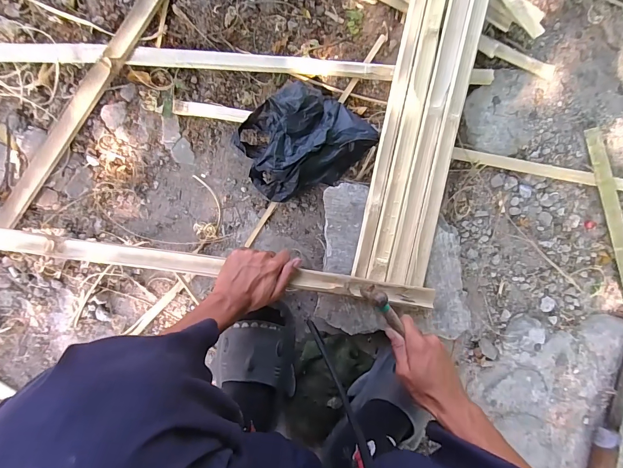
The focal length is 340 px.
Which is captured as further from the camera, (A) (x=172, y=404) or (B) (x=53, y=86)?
(B) (x=53, y=86)

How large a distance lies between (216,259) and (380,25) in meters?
0.509

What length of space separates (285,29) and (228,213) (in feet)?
1.125

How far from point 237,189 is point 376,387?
1.411ft

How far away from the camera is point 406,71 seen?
1.852 ft

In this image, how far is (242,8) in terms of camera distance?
57.9 cm

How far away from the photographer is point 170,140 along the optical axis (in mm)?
611

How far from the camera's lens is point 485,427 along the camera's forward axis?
17.21 inches

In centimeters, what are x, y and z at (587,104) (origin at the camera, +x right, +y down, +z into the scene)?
(52.9, -24.9, 66.0)

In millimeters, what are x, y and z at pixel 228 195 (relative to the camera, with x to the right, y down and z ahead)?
(-153, -71, 631)

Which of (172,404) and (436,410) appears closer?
(172,404)

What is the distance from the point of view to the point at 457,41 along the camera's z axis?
561mm

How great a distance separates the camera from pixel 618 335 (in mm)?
641

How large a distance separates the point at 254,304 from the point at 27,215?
428 mm

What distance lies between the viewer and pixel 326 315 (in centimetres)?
59.1

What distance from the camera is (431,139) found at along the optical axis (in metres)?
0.568

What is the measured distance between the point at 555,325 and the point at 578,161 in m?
0.312

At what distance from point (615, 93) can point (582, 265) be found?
1.111 feet

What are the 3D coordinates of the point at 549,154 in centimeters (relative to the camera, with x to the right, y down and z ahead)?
(44.9, -15.0, 65.0)

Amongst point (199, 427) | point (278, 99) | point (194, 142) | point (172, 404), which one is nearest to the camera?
point (172, 404)

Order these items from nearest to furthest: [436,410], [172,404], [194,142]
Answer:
[172,404] → [436,410] → [194,142]

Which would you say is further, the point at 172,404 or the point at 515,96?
the point at 515,96

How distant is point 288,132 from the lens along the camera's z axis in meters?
0.561
